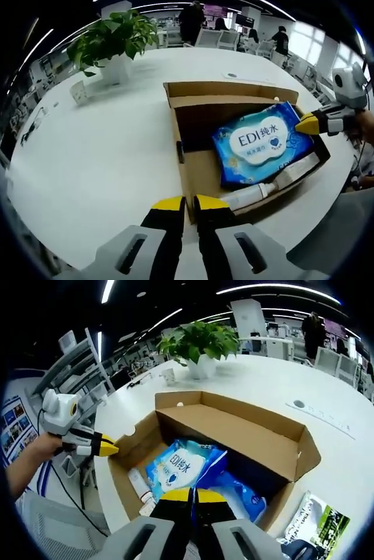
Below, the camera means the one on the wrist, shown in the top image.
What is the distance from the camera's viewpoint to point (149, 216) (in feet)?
0.227

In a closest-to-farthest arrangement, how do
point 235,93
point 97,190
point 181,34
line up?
point 97,190, point 235,93, point 181,34

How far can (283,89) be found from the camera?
250 mm

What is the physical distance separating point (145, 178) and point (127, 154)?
6.7cm

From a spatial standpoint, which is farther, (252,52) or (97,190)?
(252,52)

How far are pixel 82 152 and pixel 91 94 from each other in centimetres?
31.1

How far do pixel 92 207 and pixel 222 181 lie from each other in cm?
24.4

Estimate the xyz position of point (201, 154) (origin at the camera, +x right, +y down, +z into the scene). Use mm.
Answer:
(28, 27, 233)

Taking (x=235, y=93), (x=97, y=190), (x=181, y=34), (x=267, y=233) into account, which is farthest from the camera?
(x=181, y=34)

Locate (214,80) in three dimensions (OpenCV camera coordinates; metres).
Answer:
(0.101, -0.221, 0.425)

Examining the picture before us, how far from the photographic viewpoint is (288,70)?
2.851m

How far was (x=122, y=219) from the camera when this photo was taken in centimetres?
15.9

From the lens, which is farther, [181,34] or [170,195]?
[181,34]

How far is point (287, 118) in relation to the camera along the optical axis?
169 mm

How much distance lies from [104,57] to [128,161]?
36.2cm

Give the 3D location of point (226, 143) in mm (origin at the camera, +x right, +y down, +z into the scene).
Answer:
(65, 5, 199)

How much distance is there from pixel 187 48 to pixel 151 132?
86.2 cm

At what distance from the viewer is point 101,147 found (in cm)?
24.3

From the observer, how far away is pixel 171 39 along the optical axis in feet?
7.306

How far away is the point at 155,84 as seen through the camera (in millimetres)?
403

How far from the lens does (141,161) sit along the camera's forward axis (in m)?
0.227

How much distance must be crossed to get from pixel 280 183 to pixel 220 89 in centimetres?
27.7

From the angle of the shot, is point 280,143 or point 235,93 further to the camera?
point 235,93
